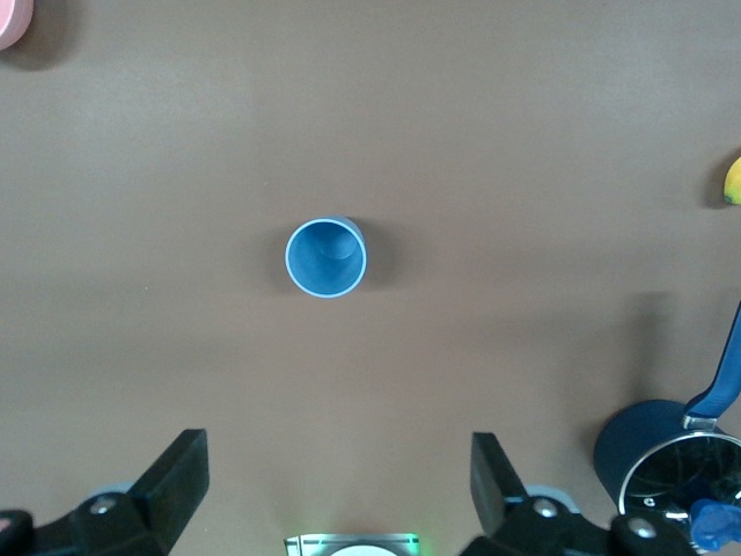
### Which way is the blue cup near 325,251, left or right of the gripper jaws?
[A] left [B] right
[A] left

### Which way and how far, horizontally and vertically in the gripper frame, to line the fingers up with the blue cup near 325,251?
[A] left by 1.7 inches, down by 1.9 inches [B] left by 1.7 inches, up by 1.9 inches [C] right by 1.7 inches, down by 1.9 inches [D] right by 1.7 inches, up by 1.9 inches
[B] left by 1.7 inches, up by 1.9 inches

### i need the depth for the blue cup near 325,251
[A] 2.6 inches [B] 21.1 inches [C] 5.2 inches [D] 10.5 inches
[B] 21.1 inches

